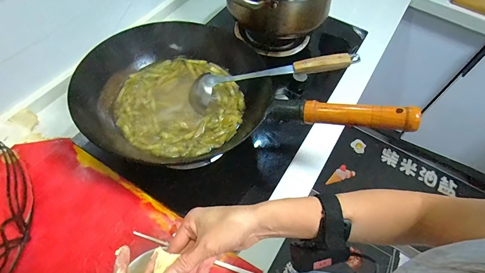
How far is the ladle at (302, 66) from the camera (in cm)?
55.5
